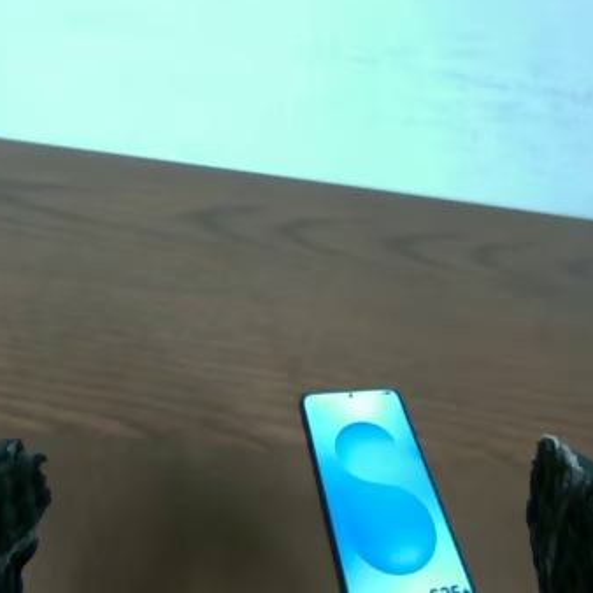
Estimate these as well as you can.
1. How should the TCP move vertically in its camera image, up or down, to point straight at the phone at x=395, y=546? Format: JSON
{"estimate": "down"}
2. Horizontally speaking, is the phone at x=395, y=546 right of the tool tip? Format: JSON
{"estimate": true}
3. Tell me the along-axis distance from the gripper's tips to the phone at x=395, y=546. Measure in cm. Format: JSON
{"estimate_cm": 15.9}
